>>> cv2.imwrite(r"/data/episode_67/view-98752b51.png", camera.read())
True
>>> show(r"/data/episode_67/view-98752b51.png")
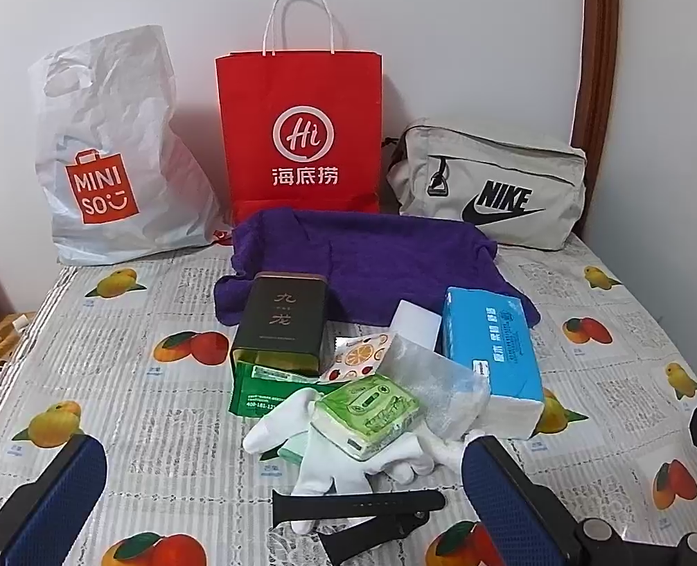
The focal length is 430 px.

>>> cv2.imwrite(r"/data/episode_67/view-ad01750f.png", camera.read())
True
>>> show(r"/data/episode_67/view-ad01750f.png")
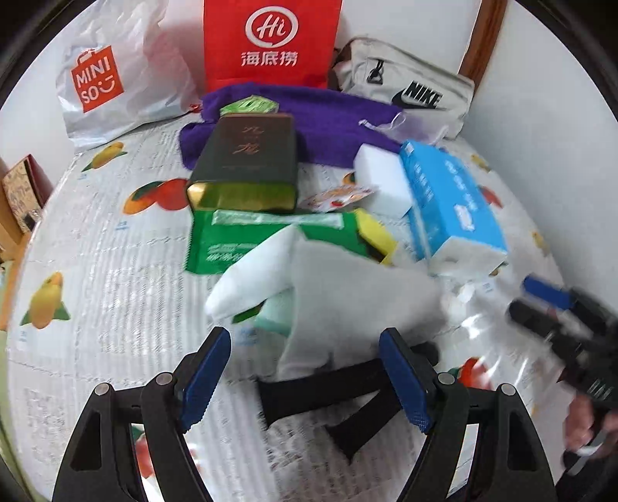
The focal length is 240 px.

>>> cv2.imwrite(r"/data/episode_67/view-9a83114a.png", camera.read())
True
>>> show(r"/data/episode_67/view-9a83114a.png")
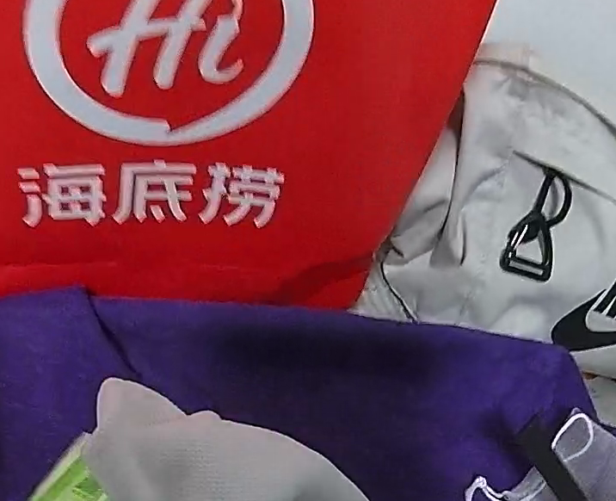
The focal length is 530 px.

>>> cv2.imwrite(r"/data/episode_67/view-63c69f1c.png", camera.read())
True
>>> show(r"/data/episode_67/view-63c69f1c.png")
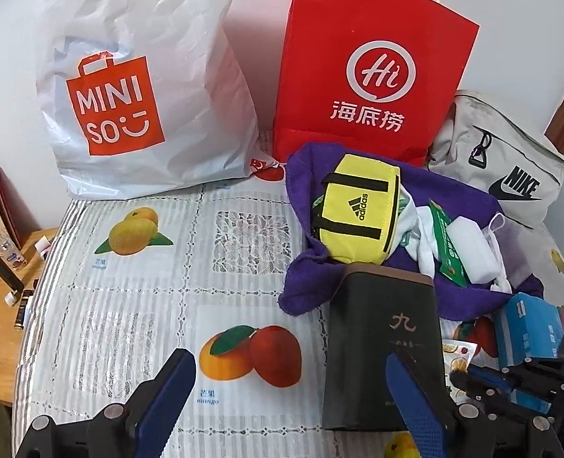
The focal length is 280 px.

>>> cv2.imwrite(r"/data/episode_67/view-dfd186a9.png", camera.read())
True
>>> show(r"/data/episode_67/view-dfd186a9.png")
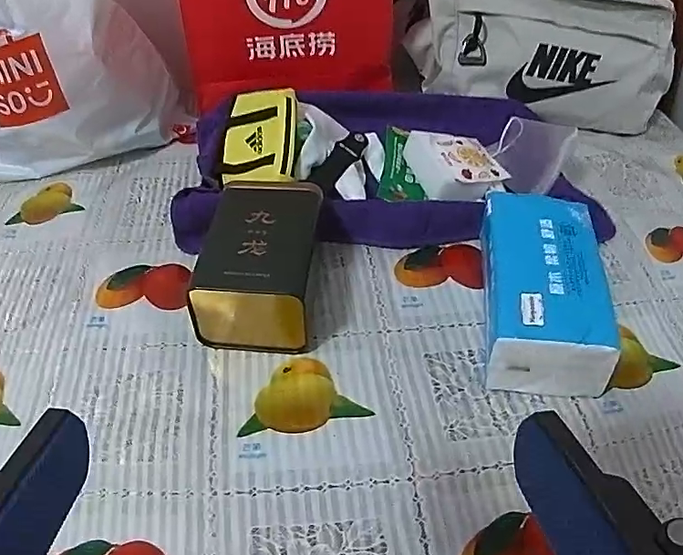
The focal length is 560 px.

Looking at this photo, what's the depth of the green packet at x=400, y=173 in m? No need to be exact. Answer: About 0.52 metres.
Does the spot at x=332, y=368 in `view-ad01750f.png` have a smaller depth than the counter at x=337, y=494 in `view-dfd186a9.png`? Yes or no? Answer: Yes.
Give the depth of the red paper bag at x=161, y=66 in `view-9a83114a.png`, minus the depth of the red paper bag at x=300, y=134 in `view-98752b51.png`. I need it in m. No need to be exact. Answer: -0.42 metres.
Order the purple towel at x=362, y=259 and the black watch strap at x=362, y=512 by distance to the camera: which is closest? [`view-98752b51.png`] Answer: The black watch strap.
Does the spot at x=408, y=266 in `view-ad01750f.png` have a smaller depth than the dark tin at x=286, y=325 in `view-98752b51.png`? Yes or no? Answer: Yes.
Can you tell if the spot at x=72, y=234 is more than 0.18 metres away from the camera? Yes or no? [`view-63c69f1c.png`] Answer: Yes.
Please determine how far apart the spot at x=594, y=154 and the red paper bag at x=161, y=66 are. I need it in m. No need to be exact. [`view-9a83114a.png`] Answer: About 0.25 metres.
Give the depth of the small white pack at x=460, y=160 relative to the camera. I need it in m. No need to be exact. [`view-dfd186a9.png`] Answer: About 0.49 metres.
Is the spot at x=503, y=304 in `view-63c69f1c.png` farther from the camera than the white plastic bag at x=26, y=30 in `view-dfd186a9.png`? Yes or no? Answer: No.
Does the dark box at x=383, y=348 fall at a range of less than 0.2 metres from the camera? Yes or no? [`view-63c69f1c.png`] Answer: Yes.
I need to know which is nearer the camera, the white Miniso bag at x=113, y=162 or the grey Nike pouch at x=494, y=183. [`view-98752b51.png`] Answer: The white Miniso bag.
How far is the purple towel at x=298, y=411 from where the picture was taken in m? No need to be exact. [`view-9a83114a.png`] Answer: About 0.24 metres.
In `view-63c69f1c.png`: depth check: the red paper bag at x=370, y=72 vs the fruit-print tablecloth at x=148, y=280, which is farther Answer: The red paper bag.
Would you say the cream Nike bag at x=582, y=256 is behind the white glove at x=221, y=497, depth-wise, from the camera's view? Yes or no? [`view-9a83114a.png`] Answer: Yes.
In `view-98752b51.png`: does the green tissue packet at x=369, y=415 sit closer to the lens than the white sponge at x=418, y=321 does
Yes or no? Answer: Yes.
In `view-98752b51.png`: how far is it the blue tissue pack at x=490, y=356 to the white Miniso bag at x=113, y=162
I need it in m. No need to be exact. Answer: About 0.47 metres.
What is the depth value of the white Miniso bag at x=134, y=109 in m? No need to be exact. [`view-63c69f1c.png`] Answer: About 0.21 metres.
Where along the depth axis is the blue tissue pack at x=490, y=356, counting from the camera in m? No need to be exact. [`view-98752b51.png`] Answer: About 0.37 metres.
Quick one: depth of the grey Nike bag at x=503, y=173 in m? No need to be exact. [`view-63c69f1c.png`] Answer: About 0.36 metres.
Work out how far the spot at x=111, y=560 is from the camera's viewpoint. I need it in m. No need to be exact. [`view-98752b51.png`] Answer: About 0.23 metres.
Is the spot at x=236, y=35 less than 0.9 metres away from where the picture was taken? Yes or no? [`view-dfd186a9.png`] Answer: Yes.
